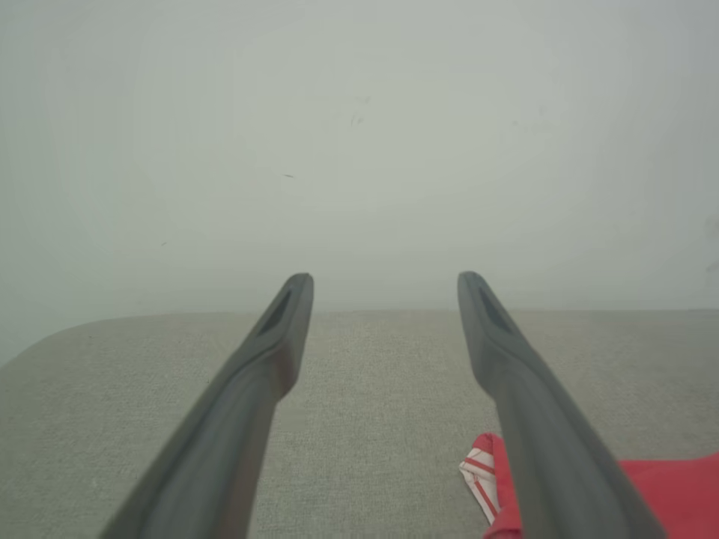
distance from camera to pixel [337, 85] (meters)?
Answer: It's 0.553 m away.
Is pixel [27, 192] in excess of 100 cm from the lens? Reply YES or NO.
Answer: NO
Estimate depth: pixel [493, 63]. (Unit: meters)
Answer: 0.541 m.
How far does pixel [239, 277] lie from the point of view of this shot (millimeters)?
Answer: I'd say 659 mm.
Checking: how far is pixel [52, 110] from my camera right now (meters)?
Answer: Maybe 0.558 m.
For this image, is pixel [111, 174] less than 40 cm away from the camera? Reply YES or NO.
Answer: NO
